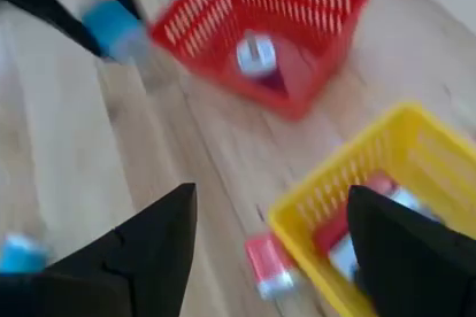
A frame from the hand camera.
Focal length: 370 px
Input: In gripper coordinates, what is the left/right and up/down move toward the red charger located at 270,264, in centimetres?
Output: right 1.0, down 10.2
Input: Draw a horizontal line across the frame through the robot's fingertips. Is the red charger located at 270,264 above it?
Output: no
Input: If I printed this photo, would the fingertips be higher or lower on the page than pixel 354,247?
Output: higher
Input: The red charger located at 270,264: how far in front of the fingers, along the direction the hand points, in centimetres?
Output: 9.4
